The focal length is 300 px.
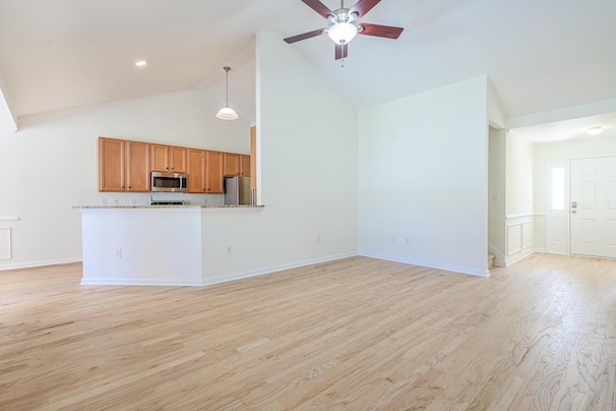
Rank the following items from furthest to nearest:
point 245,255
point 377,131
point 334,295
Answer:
point 377,131 > point 245,255 > point 334,295

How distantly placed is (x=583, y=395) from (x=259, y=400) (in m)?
1.85

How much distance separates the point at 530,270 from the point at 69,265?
767 centimetres

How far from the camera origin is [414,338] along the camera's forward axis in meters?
2.45

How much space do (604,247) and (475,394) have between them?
19.8 feet

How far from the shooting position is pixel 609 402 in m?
1.70

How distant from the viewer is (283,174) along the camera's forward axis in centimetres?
479

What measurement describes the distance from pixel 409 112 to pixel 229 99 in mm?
4013

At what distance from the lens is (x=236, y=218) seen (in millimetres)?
4233

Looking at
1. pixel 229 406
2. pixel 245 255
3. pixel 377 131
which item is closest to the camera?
pixel 229 406

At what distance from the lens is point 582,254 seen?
5.93 meters

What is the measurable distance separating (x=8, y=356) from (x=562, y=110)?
22.6 feet

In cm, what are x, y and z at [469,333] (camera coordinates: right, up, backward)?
(134, -106, -255)

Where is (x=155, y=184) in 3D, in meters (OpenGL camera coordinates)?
(-3.03, 0.41, -5.93)

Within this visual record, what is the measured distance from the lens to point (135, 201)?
598cm

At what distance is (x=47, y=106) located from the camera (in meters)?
4.85

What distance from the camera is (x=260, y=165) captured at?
4515mm

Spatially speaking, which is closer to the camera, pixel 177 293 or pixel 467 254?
pixel 177 293

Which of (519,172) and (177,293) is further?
(519,172)

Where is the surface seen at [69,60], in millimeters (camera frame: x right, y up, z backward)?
(-2793, 1697, -3487)

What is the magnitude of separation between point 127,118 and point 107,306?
4.12 metres

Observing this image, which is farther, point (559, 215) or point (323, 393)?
point (559, 215)

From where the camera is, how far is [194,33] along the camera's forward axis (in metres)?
3.68
